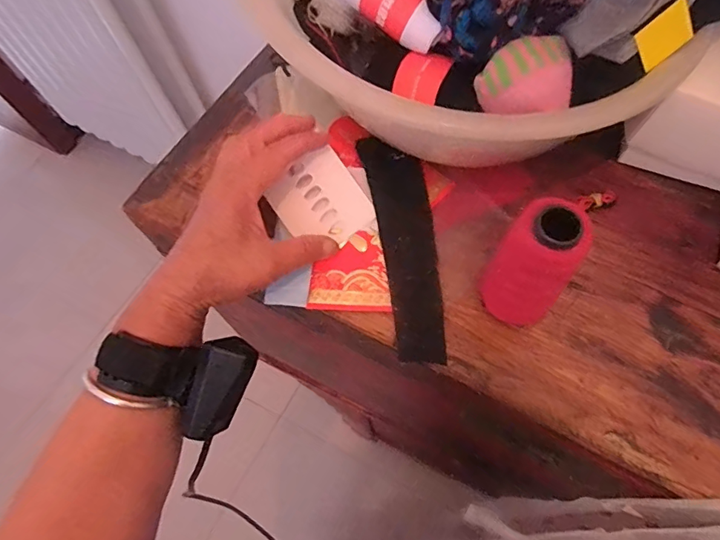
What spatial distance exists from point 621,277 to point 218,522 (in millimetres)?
1216

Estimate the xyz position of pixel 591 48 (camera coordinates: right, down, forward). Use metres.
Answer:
(0.143, -0.136, 0.275)

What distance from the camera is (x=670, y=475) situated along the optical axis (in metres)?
0.274

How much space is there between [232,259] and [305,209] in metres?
0.077

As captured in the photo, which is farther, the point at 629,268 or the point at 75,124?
the point at 75,124

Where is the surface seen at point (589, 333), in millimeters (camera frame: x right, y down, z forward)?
(169, 47, 318)

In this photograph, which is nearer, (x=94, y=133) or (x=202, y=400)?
(x=202, y=400)

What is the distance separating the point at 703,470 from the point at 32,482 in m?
0.425

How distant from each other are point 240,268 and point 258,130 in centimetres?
10.2

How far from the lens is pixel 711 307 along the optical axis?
0.315 m

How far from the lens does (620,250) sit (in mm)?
347

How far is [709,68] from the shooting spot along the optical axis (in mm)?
313

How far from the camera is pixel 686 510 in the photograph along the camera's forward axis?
0.876 ft

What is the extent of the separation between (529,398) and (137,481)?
270 millimetres

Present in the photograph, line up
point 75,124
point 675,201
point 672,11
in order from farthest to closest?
point 75,124 → point 675,201 → point 672,11

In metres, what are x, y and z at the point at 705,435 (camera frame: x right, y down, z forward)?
(0.236, 0.113, 0.279)

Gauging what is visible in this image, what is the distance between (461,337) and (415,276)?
2.18 inches

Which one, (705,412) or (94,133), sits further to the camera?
(94,133)

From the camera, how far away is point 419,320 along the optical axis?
12.97 inches

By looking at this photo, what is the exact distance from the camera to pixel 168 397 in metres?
0.329

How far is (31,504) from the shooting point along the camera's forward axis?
11.85 inches

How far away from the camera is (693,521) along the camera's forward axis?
0.866 feet

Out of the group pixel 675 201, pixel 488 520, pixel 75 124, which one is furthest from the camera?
pixel 75 124
